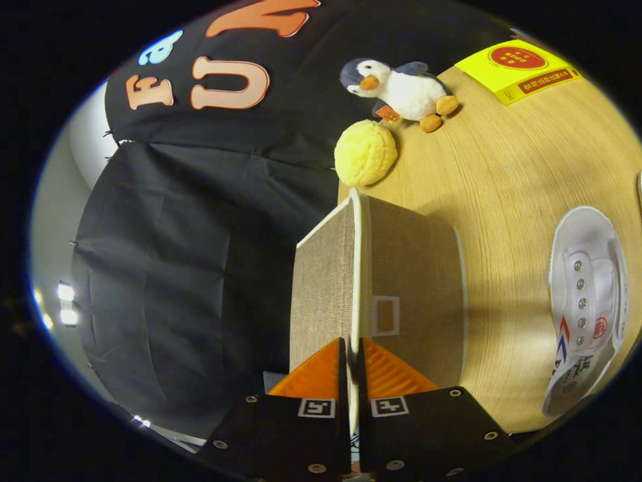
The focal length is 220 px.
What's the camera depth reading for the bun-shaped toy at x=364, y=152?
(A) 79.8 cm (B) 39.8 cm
B
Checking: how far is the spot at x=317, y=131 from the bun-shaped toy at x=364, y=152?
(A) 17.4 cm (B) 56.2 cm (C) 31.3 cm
B
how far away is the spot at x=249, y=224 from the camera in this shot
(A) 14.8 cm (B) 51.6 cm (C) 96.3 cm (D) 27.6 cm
C
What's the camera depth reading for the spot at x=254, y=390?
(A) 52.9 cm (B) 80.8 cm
B
